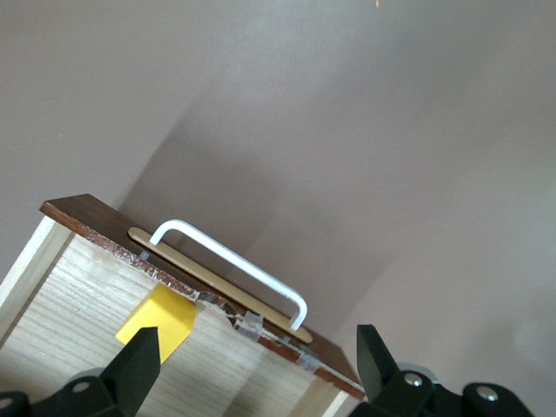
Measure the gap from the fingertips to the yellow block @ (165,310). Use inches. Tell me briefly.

Around 6.5 in, I'd say.

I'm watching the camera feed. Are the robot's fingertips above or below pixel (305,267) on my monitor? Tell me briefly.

In the photo, the robot's fingertips are below pixel (305,267).

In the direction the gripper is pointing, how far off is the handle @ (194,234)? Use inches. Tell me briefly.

5.9 in ahead.

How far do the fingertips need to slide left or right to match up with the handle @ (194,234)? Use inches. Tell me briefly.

About 2.6 in to the left.

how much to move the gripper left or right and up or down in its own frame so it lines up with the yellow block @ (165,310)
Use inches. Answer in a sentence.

The gripper should go 3.6 in to the left and 1.8 in down.

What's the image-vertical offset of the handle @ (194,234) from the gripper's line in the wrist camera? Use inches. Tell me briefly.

A correction of 0.8 in up.

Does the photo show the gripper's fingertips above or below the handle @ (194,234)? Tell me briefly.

In the photo, the gripper's fingertips are below the handle @ (194,234).

